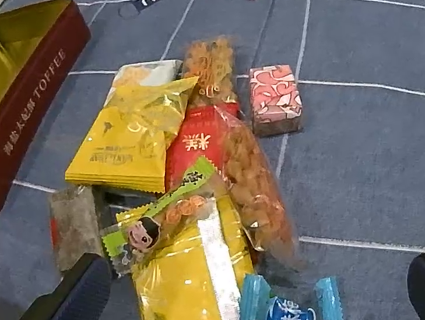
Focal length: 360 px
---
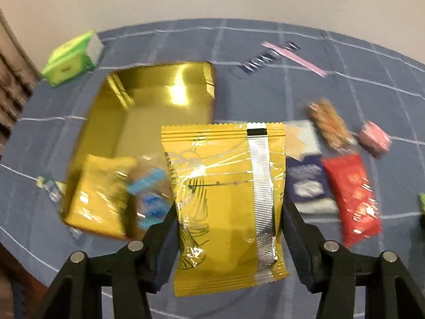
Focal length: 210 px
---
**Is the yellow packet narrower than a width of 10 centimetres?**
yes

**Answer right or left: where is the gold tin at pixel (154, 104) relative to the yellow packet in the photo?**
left

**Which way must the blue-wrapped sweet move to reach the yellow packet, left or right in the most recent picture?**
right

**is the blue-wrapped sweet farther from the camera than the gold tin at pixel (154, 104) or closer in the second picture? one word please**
closer

